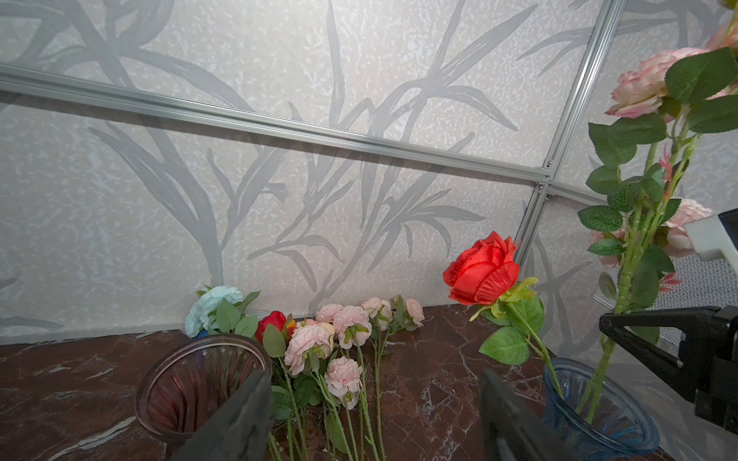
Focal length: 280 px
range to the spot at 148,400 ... 22.2 cm.
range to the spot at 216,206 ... 53.6 cm.
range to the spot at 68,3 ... 37.8 cm.
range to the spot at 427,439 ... 44.9 cm.
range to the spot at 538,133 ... 73.0 cm.
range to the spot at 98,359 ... 47.0 cm.
